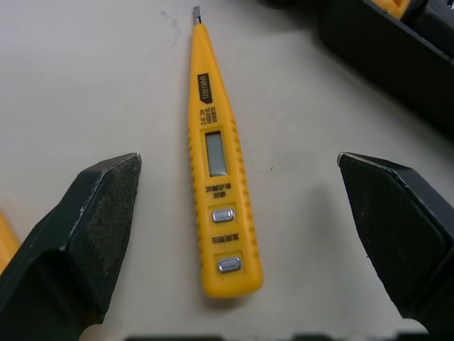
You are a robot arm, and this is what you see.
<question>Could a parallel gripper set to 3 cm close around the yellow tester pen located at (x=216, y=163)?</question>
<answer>yes</answer>
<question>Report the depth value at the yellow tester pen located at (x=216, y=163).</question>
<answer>98 mm</answer>
